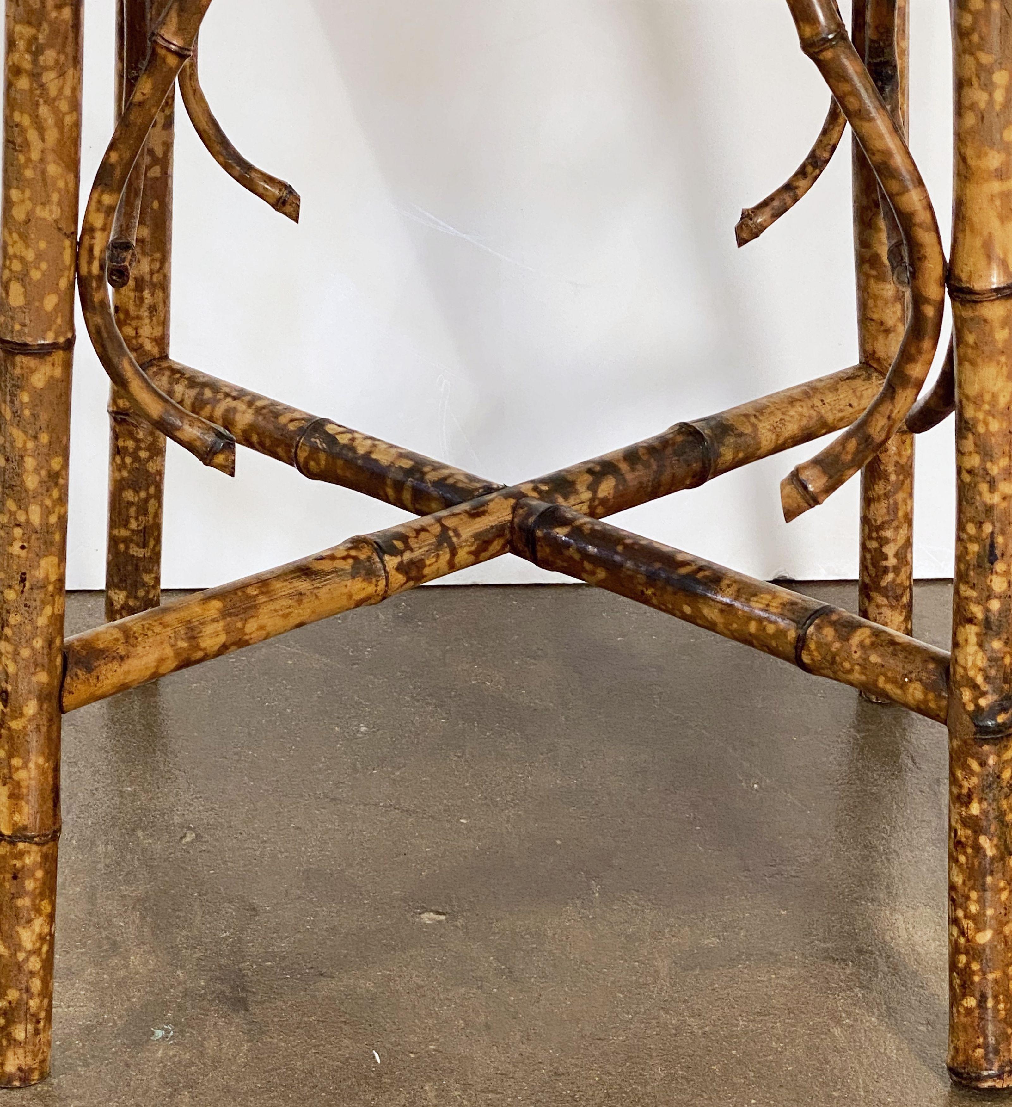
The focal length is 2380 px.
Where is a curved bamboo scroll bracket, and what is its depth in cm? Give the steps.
Position in the image: (228, 152)
Opposite edges: (179, 74), (292, 220)
Apparent span = sqrt((292 - 179)**2 + (220 - 74)**2) = 185 px
Real span ~ 11.5 cm
Depth = focal length * real span / apparent span = 2380 * 11.5 / 185 = 147.9 cm
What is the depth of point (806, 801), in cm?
160.6
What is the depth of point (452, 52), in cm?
192.5
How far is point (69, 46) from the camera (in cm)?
123.6
